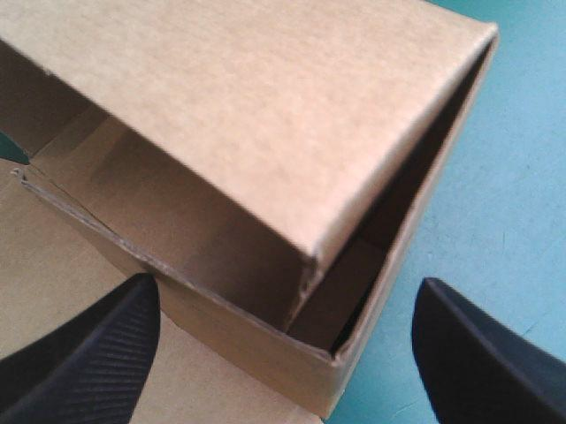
how much deeper in the frame is the spot at (418, 298) than the spot at (472, 389)
2.9 centimeters.

Depth to the spot at (436, 232), please.
29.1 centimeters.

What's the distance from my viewpoint to the spot at (236, 387)?
26.4 centimeters.

Based on this photo, what's the distance between the spot at (240, 168) and the spot at (236, 387)?
22.3 centimeters.

i need the depth for the spot at (467, 222)
29.2 centimeters.

Depth reading at the spot at (240, 168)?
7.9 centimeters.

What is the distance between the camera and the spot at (502, 392)?
7.7 centimeters.

